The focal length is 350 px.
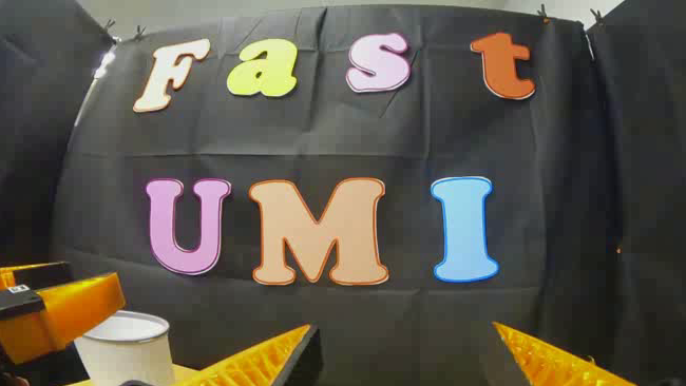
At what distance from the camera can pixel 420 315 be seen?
2.508ft

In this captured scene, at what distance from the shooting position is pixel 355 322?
783 millimetres

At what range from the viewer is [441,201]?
81.8 centimetres

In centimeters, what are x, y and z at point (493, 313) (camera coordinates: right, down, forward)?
(36.0, 33.3, 74.3)

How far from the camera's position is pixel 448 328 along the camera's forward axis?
2.458ft

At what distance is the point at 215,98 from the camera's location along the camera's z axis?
0.96m

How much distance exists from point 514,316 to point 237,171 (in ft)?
2.72

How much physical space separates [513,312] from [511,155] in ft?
1.51

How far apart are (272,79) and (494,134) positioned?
0.64 meters

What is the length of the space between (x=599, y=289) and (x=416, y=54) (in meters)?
0.91

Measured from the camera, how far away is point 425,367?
73.4 centimetres

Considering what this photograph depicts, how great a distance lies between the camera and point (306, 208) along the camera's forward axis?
0.86 m

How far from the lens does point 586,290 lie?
2.383 feet

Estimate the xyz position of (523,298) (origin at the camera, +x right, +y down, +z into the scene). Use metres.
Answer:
(0.442, 0.297, 0.740)

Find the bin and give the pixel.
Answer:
(126, 351)
